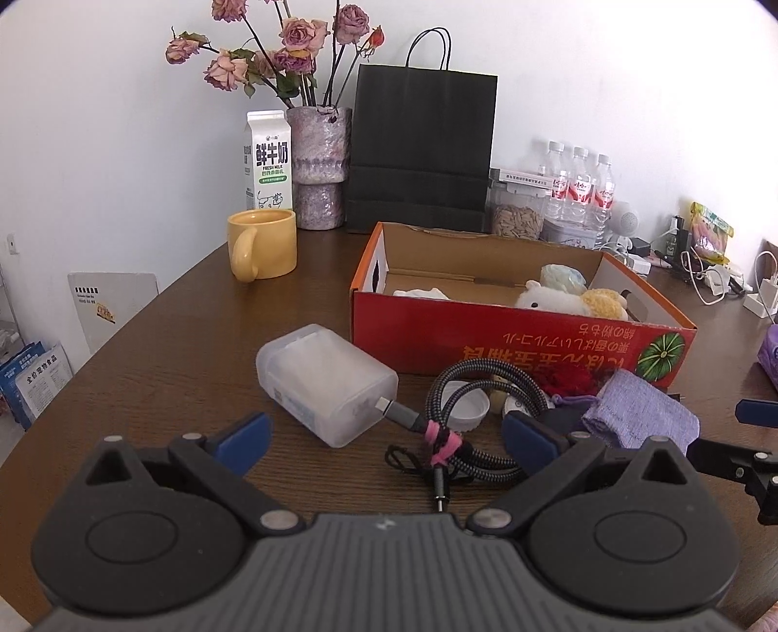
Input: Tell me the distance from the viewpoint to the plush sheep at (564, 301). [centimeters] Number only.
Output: 32.9
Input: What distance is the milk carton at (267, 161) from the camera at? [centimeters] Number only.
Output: 55.1
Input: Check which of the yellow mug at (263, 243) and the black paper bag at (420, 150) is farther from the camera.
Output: black paper bag
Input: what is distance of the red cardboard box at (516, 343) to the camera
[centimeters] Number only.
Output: 27.0
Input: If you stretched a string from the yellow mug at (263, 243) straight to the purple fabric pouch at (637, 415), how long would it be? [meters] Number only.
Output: 0.428
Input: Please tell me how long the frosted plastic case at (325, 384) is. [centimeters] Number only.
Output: 9.2
